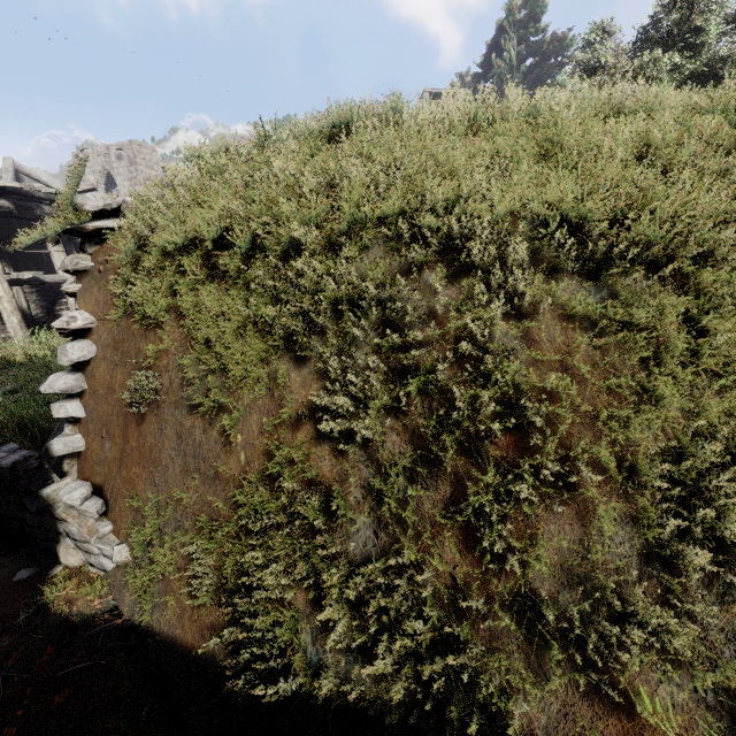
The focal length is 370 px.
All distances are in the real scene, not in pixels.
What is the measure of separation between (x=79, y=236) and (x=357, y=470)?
10.6ft

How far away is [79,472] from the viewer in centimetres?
343

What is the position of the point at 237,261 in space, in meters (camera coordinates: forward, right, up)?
(2.49, -0.88, 0.72)

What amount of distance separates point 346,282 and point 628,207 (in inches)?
57.3

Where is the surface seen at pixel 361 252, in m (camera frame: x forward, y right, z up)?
(2.23, -0.04, 0.70)

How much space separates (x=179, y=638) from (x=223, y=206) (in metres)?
2.82

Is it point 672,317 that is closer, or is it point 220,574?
point 672,317

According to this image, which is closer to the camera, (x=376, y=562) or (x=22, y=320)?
(x=376, y=562)

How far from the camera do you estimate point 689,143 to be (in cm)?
198

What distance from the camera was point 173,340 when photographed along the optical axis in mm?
2758

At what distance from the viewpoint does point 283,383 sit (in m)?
2.20

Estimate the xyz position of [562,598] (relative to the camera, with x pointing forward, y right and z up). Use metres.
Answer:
(1.46, 0.77, -0.91)

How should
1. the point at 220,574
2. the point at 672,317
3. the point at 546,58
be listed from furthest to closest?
the point at 546,58 → the point at 220,574 → the point at 672,317

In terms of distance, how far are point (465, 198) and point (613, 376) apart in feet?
3.80

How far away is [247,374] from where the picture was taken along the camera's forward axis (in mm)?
2357

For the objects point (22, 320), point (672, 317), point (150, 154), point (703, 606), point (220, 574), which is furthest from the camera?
point (150, 154)

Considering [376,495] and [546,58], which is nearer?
[376,495]

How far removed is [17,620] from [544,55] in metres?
39.9

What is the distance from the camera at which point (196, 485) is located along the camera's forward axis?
8.07 feet

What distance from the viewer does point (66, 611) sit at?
264 cm

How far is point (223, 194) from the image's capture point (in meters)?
2.55

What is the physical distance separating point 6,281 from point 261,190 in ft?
41.8

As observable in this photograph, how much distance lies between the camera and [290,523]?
194 cm
